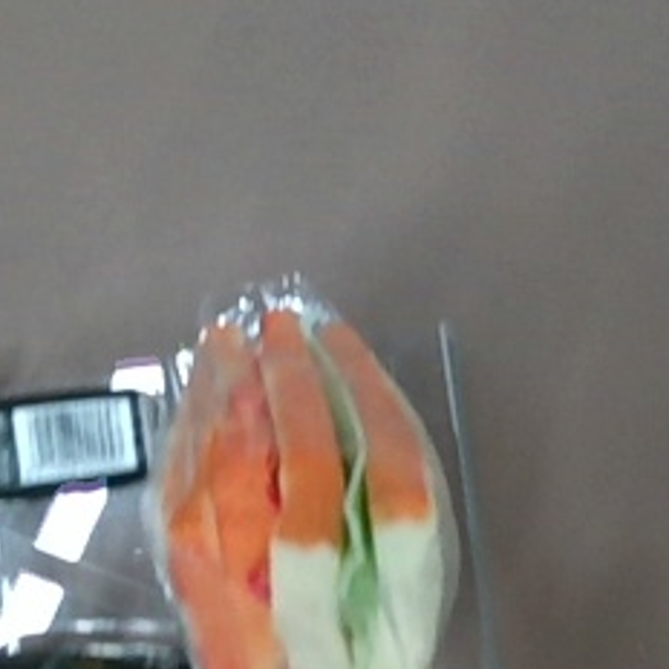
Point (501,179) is 0.000 meters above the tabletop.
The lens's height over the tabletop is 0.447 meters.
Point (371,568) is 0.250 meters above the tabletop.
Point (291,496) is 0.245 meters above the tabletop.
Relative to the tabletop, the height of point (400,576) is 0.249 meters.
